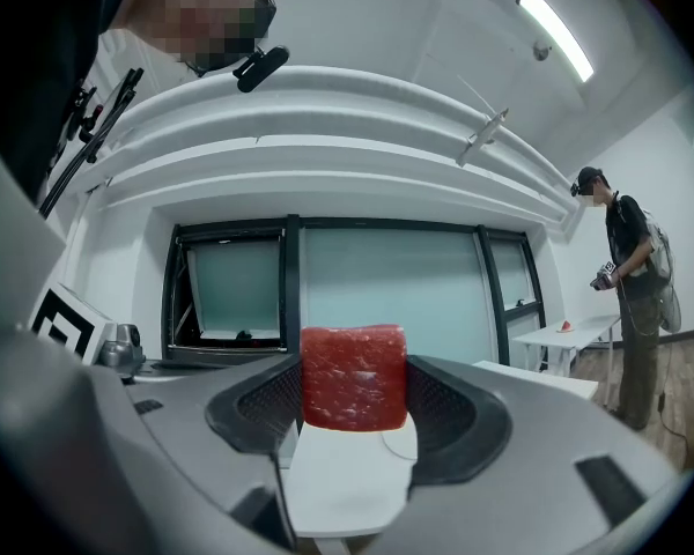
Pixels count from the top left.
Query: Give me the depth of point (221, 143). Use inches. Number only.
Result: 27.2
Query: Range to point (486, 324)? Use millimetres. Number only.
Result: 1278
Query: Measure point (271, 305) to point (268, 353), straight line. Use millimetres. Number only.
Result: 371
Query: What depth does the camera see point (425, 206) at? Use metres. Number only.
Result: 1.087
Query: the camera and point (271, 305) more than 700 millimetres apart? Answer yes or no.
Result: Yes
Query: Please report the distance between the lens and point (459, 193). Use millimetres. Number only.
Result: 1082
